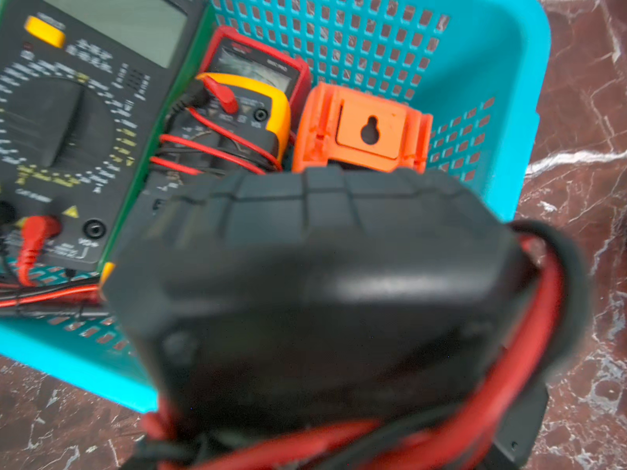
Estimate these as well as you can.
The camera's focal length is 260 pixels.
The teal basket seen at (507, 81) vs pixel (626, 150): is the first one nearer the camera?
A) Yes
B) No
A) Yes
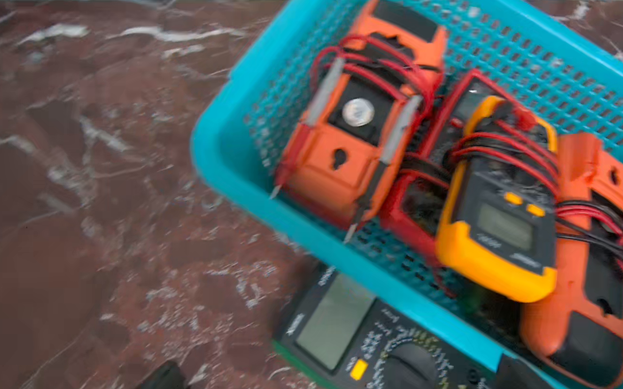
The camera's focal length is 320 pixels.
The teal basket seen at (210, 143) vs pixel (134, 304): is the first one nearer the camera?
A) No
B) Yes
B) Yes
